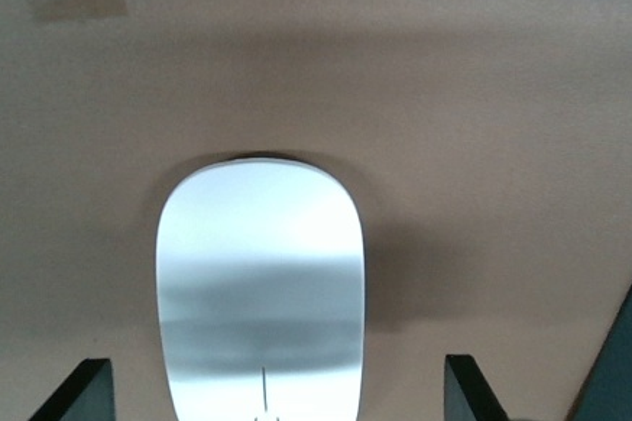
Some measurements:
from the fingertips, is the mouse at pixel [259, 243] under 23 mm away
No.
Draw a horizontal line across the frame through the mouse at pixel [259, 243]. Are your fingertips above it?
No.
